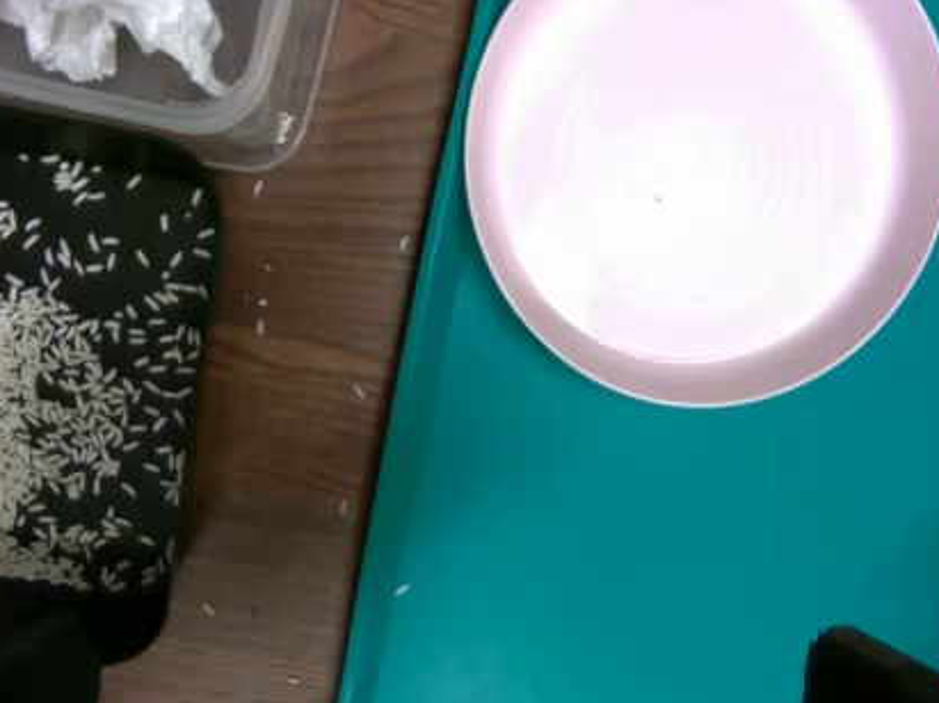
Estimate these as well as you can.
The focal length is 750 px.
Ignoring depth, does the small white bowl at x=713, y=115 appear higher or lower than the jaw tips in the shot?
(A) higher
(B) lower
(A) higher

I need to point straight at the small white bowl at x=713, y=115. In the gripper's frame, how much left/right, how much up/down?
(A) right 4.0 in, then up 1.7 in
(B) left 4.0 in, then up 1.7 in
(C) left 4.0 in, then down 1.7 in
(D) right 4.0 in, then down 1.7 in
(A) right 4.0 in, then up 1.7 in

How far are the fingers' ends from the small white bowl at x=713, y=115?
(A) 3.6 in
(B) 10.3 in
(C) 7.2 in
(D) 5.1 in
(B) 10.3 in

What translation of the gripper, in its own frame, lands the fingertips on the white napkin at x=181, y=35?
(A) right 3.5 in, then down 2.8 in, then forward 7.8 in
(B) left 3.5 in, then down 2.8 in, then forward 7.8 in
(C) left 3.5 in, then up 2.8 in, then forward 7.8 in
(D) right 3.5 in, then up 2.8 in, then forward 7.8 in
(C) left 3.5 in, then up 2.8 in, then forward 7.8 in

